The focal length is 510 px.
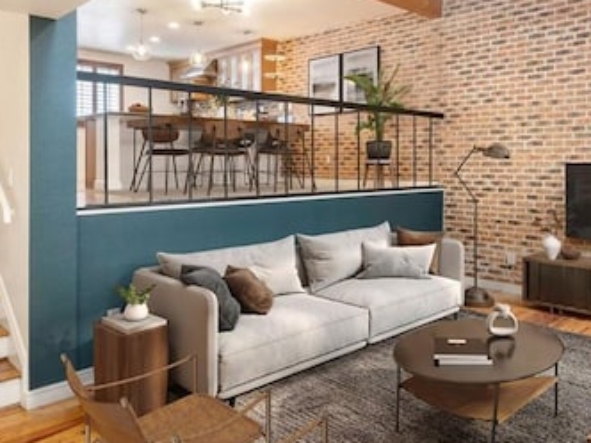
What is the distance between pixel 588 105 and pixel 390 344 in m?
3.10

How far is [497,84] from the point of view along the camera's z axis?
5.48 metres

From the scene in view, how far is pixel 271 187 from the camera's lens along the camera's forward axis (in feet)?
21.6

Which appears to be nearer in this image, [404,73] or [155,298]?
[155,298]

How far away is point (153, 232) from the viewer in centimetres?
380

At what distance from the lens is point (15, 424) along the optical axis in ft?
10.6

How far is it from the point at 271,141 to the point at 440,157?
2144 millimetres

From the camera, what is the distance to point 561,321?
15.1 ft

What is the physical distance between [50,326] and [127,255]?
1.97 ft

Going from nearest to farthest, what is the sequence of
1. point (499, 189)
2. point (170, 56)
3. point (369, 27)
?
point (499, 189) → point (369, 27) → point (170, 56)

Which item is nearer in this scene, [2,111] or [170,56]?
[2,111]

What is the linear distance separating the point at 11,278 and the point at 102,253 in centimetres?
61

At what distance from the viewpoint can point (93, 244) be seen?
356cm

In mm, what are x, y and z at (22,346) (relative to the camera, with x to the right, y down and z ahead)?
(-1641, 739, 3475)

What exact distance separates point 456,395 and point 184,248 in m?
2.18

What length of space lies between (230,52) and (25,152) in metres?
6.91

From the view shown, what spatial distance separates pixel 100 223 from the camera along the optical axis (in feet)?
11.7

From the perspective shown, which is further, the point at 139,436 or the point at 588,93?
the point at 588,93

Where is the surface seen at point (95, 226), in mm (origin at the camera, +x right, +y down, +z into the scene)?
(-1273, 15, 3549)

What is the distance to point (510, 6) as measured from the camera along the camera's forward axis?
527 cm

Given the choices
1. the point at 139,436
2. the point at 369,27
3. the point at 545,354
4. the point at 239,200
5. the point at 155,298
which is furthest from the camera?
the point at 369,27

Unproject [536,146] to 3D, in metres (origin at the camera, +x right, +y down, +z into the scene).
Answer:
(2.59, -0.80, 5.19)

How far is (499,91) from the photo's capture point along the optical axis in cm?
547
